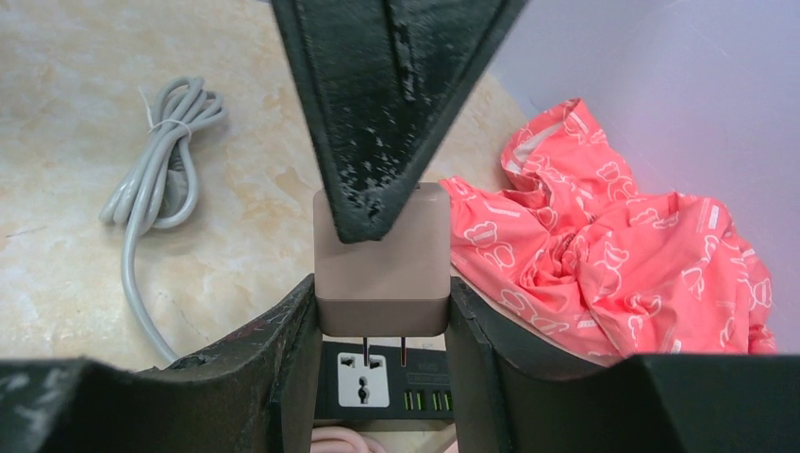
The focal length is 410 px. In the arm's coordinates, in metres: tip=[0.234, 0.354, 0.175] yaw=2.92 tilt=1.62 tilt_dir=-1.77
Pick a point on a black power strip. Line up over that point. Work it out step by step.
Black power strip: at (363, 387)
Where the gripper would land: (389, 285)
Offset right in the image: about 0.045 m (measured parallel to the ground, though from here the point appears left of the landing spot)
Offset up in the image: about 0.019 m (measured parallel to the ground, though from here the point appears below the landing spot)
Image right, in the arm's axes = (cos(yaw), sin(yaw)) = (cos(2.92), sin(2.92)) = (-0.976, 0.220)
Image up, in the arm's axes = (-sin(yaw), cos(yaw)) = (-0.220, -0.976)
Move = offset right * image right + offset up * image up = 0.045 * (-0.976, 0.220) + 0.019 * (-0.220, -0.976) = (-0.048, -0.009) m
New position = tip + move = (0.234, 0.354) + (-0.048, -0.009) = (0.186, 0.345) m
Length of the move = sqrt((-0.048)^2 + (-0.009)^2) = 0.049 m
Lined up before moving (within 0.02 m)? 0.049 >= 0.02, so no
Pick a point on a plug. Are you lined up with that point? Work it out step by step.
Plug: at (382, 274)
Where the gripper would land: (389, 285)
Offset right in the image: about -0.012 m
Offset up in the image: about -0.014 m (measured parallel to the ground, though from here the point appears above the landing spot)
Image right, in the arm's axes = (cos(yaw), sin(yaw)) = (cos(2.92), sin(2.92)) = (-0.976, 0.220)
Image up, in the arm's axes = (-sin(yaw), cos(yaw)) = (-0.220, -0.976)
Move = offset right * image right + offset up * image up = -0.012 * (-0.976, 0.220) + (-0.014) * (-0.220, -0.976) = (0.015, 0.011) m
New position = tip + move = (0.234, 0.354) + (0.015, 0.011) = (0.249, 0.365) m
Length of the move = sqrt(0.015^2 + 0.011^2) = 0.019 m
Lined up (within 0.02 m)? 0.019 < 0.02, so yes
